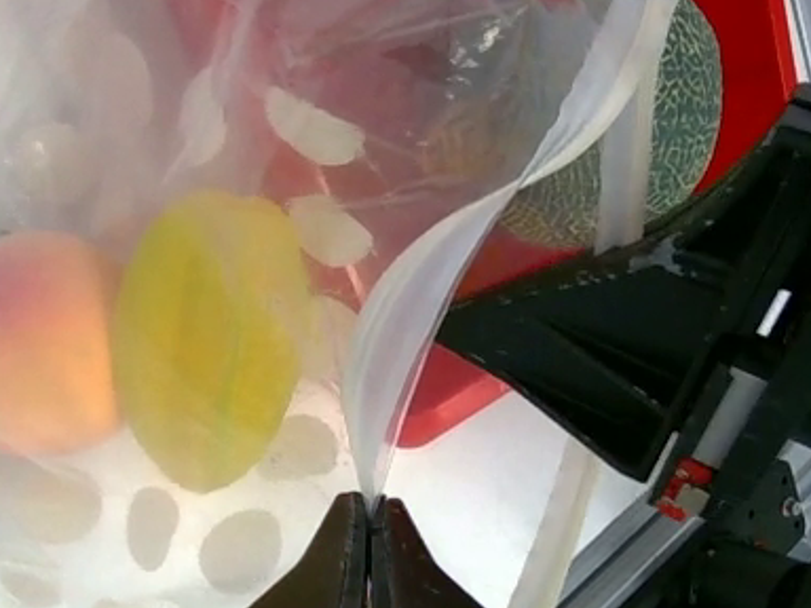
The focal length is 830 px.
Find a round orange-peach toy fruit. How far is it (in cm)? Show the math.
Position in the image: (13, 347)
Edge pixels: (16, 233), (16, 452)
Apparent span = 452 - 233 = 219 px
True span ~ 8.2 cm
Distance = focal length * true span / apparent span = 830 * 8.2 / 219 = 31.1 cm
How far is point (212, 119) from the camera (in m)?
0.294
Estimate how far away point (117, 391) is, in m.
0.310
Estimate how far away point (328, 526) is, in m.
0.123
